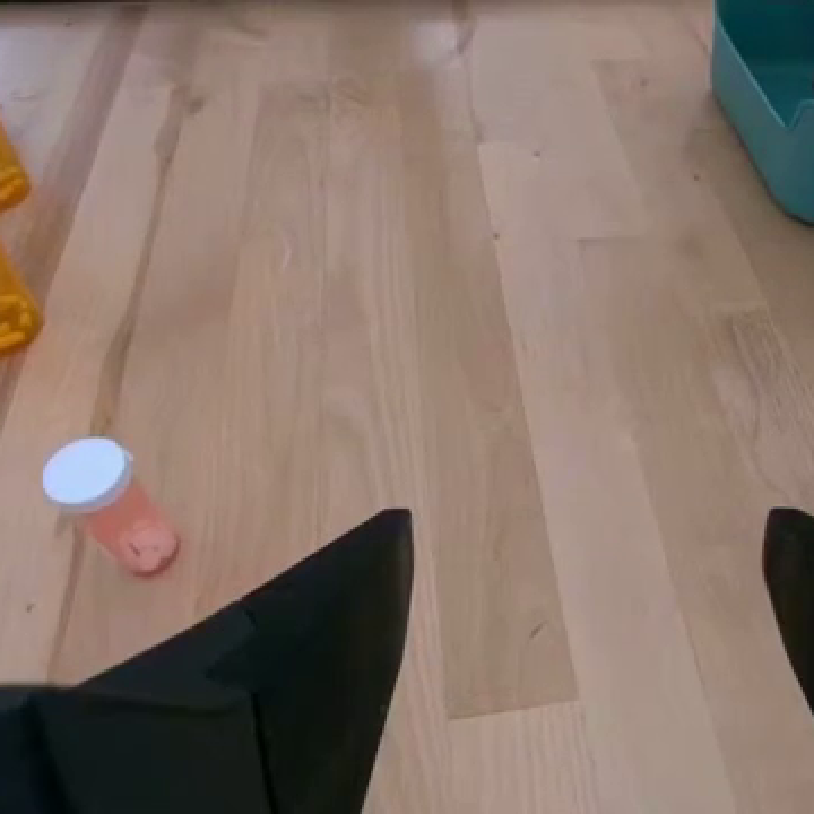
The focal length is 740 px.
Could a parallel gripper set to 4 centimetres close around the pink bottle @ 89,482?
Yes
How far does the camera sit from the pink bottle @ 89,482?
Approximately 9.5 inches
